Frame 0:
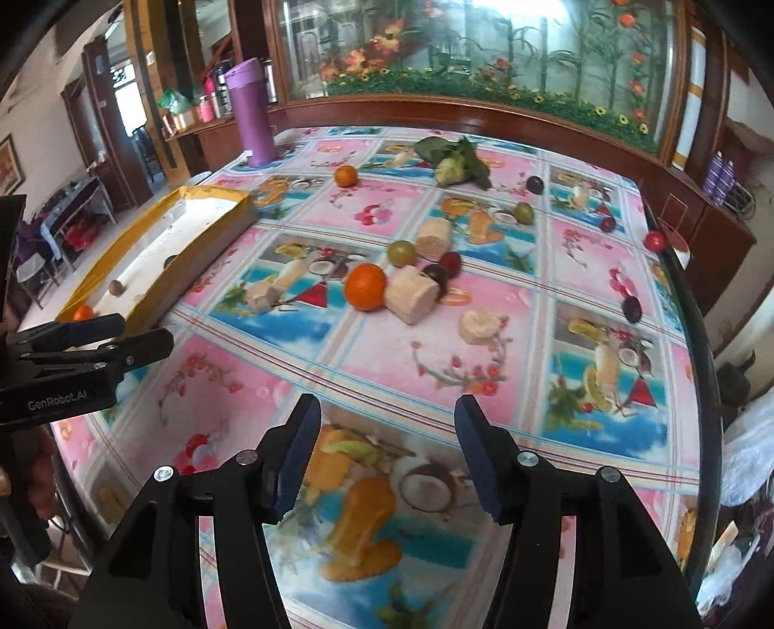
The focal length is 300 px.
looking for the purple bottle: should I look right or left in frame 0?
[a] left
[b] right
[a]
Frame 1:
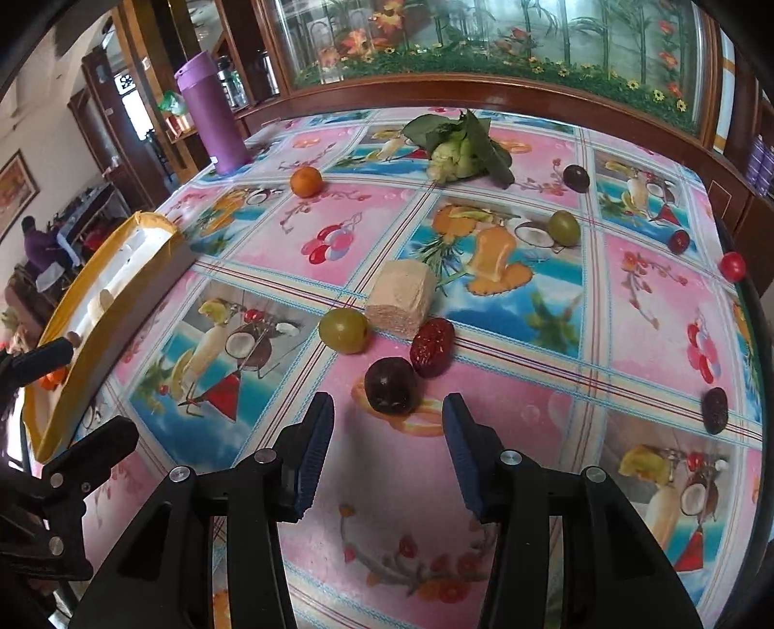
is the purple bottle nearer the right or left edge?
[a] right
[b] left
[b]
